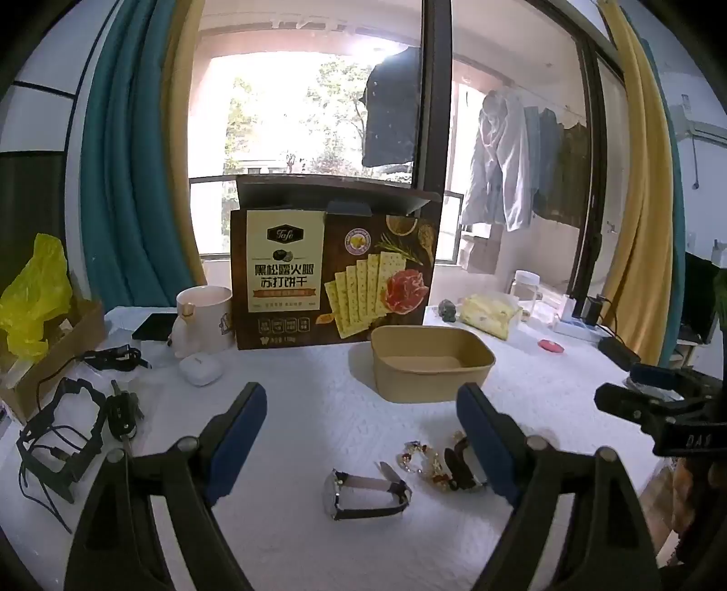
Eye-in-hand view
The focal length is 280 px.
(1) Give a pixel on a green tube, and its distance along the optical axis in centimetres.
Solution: I can't answer that: there isn't a green tube in the photo.
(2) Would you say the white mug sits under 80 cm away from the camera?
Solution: Yes.
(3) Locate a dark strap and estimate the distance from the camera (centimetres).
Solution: (x=364, y=496), 20.8 cm
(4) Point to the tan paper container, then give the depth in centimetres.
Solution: (x=427, y=387), 32.1 cm
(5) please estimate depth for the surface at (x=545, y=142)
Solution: 110.5 cm.
